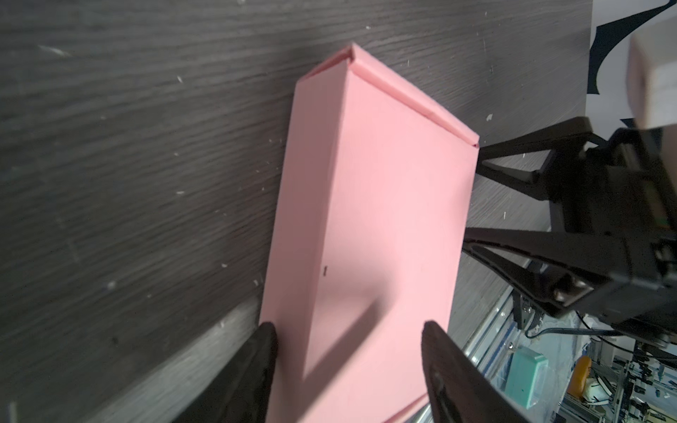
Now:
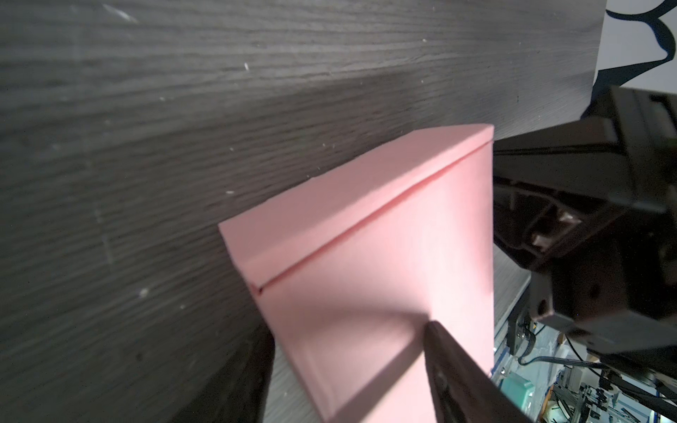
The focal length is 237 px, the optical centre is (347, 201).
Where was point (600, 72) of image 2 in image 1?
[599, 28]
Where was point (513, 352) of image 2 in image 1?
[521, 327]
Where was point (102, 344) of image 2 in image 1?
[80, 329]
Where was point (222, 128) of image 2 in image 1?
[164, 137]
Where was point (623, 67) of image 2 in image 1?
[626, 18]
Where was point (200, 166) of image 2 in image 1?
[148, 172]
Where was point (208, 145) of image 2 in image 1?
[153, 153]
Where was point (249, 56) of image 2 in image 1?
[181, 69]
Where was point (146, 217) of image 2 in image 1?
[104, 220]
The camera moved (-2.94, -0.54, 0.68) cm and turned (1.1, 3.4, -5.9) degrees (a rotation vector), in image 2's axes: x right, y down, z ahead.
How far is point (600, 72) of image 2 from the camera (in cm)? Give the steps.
Match in image 1: (599, 28)
Lens distortion: small, but non-square pixels can throw off triangulation
Estimated depth ≈ 46.2 cm
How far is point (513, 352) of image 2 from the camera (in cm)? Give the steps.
Match in image 1: (521, 327)
Lens distortion: small, but non-square pixels can throw off triangulation
Estimated depth ≈ 33.6 cm
